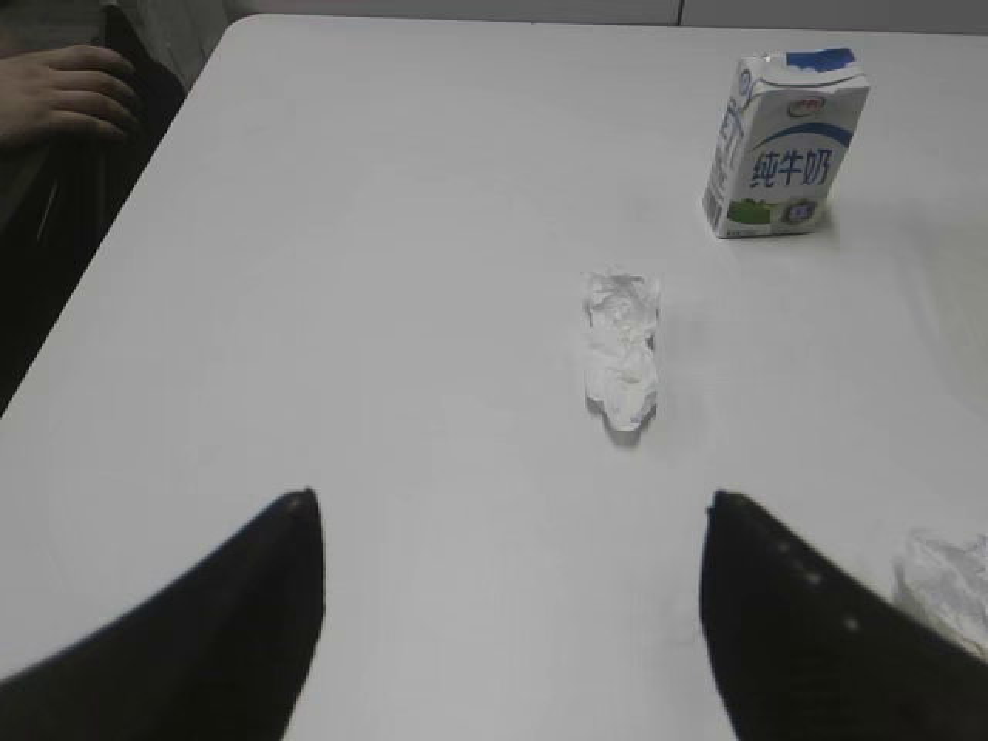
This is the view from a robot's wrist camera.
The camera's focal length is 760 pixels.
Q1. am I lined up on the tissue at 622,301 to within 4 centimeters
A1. no

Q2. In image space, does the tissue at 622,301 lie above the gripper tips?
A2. Yes.

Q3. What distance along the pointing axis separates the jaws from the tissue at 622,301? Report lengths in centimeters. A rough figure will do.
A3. 30 centimeters along the approach axis.

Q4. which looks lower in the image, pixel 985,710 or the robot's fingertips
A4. In the image, pixel 985,710 appears lower than the robot's fingertips.

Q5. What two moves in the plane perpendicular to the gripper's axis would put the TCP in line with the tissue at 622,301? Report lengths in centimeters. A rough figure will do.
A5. The gripper should go 7 centimeters right and 5 centimeters down.

